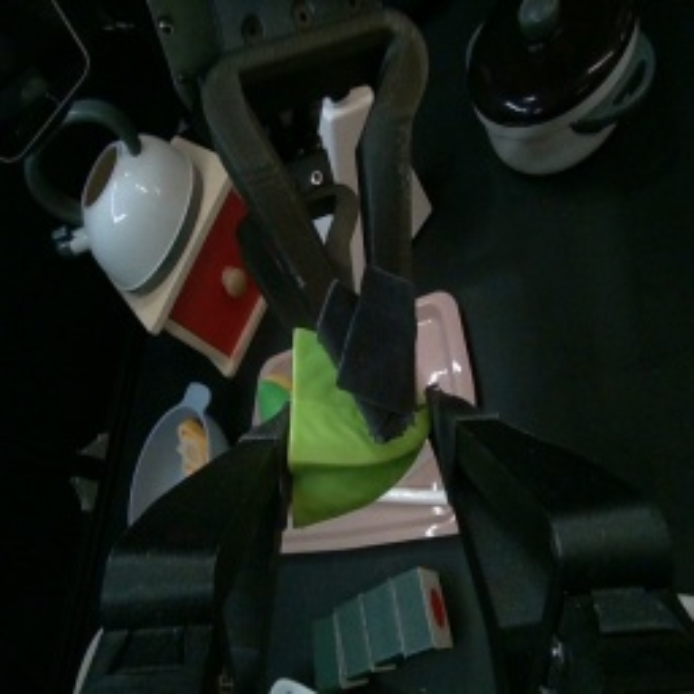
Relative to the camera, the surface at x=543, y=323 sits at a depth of 341 mm.
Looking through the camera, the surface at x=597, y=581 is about 71 mm away.
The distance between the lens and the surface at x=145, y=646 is 68 mm.
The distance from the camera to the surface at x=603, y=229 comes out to 336 mm.
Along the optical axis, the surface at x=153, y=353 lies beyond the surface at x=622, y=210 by 319 mm.
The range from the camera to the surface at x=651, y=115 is 340 mm.
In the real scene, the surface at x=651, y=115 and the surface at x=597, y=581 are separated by 378 mm, point to point.
